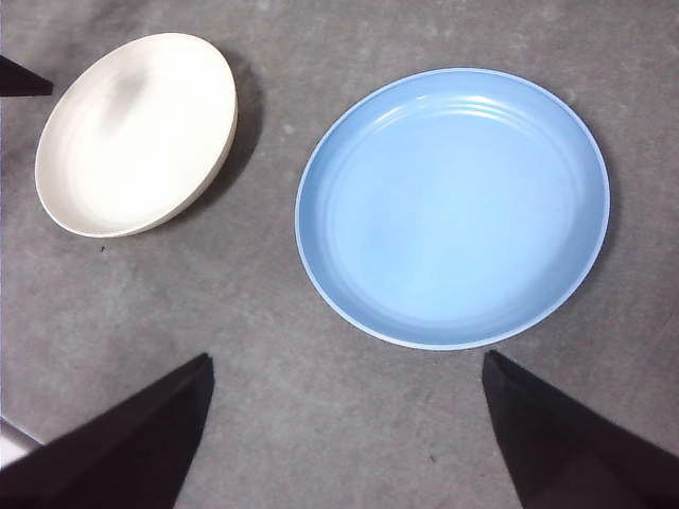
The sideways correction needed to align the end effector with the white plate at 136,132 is nineteen centimetres to the left.
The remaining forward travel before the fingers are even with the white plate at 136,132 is thirty-four centimetres.
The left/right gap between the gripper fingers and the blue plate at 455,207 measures seven centimetres to the right.
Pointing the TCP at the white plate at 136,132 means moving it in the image up.
